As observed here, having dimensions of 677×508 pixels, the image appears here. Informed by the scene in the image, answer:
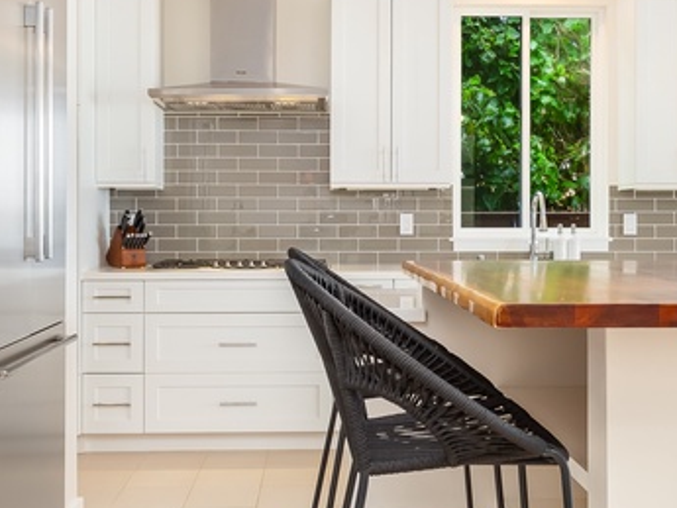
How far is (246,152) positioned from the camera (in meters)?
5.51

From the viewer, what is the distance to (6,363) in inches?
110

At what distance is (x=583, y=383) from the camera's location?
2837 mm

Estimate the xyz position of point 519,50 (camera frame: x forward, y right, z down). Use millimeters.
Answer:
(5708, 1038, -1175)

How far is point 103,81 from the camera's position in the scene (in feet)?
16.9

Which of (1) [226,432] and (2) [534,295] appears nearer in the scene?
(2) [534,295]

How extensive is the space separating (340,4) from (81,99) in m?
1.40

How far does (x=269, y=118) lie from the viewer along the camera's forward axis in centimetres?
550

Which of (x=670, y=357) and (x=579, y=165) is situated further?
(x=579, y=165)

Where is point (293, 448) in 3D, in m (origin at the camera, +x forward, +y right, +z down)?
(4.97, -0.22, 0.95)

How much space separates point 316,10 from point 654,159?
2.01 metres

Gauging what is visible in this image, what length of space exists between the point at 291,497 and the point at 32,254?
5.41 ft

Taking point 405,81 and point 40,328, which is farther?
point 405,81

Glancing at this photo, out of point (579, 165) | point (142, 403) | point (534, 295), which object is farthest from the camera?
point (579, 165)

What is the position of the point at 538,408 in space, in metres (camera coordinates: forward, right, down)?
(2.57, 0.51, 0.39)

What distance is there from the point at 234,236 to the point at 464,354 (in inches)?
115

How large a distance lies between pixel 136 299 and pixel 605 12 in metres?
3.08

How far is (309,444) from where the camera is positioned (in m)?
4.98

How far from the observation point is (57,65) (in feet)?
10.8

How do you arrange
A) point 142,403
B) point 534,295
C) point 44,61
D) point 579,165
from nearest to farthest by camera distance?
point 534,295
point 44,61
point 142,403
point 579,165

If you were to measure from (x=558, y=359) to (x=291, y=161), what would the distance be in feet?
9.67

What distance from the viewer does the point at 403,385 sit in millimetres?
1732

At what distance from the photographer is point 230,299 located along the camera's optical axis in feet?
16.0
